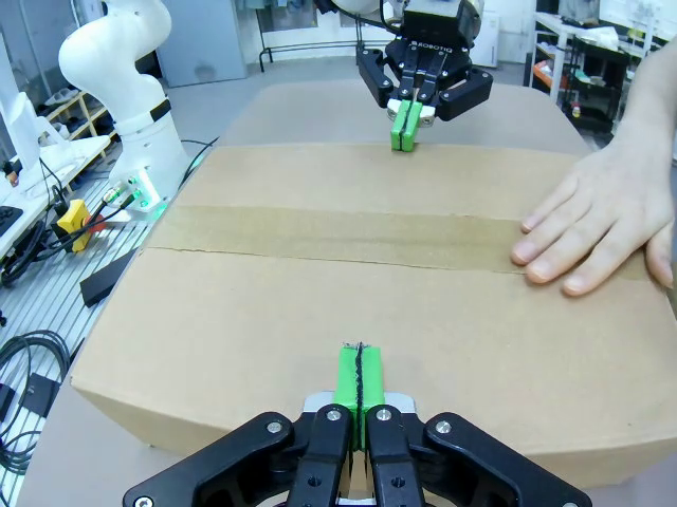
- point column 202, row 465 distance from lens (cm): 8.3
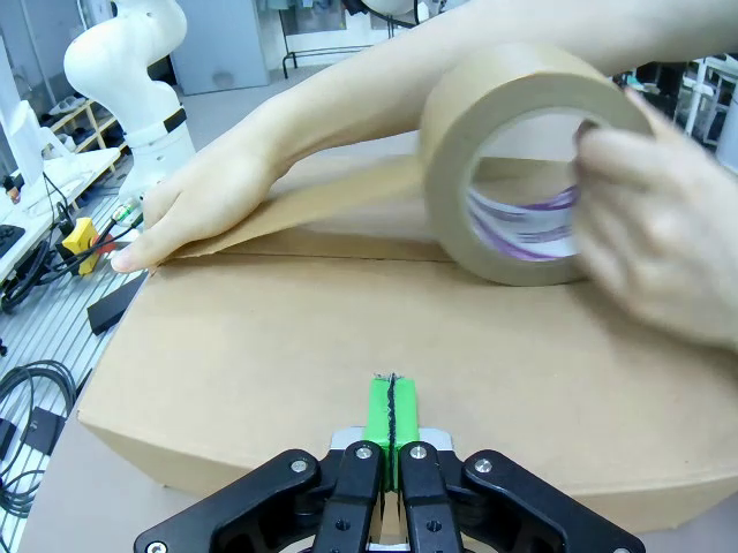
- point column 98, row 163 distance from lens (cm): 86.1
